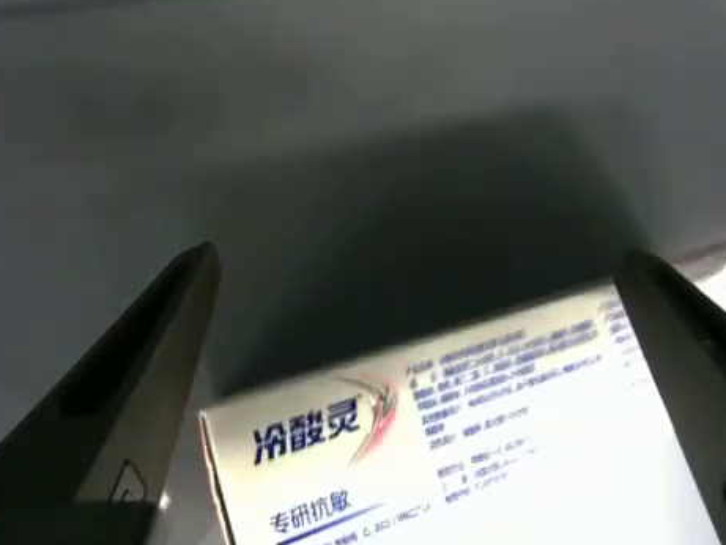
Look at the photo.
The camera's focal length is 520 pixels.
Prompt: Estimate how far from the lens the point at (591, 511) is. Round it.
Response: 17 cm

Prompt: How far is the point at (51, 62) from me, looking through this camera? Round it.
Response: 17 cm

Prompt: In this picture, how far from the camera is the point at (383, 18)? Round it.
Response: 20 cm

